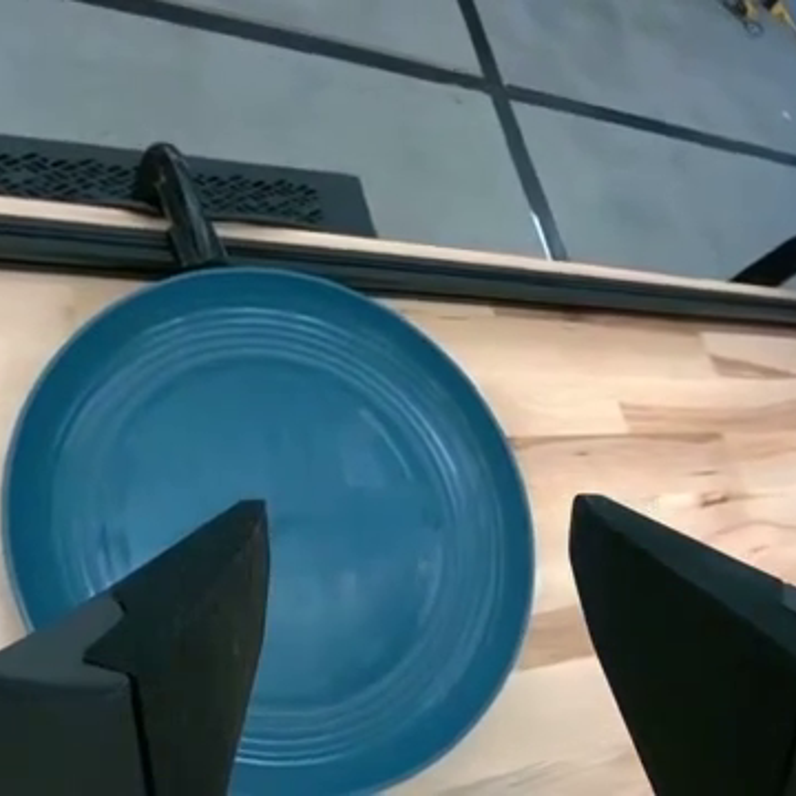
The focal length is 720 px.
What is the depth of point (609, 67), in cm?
256.6
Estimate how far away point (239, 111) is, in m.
1.664
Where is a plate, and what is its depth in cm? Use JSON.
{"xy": [246, 385], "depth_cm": 37.4}
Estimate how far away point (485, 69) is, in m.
2.210
